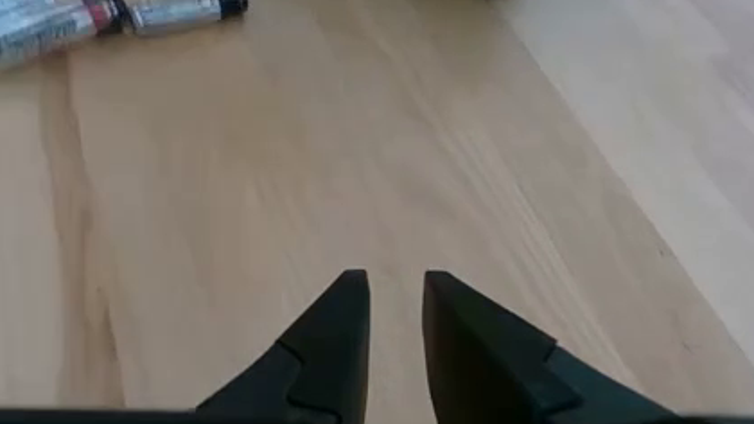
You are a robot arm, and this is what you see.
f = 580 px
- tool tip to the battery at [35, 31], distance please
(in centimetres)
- around 14.3 centimeters
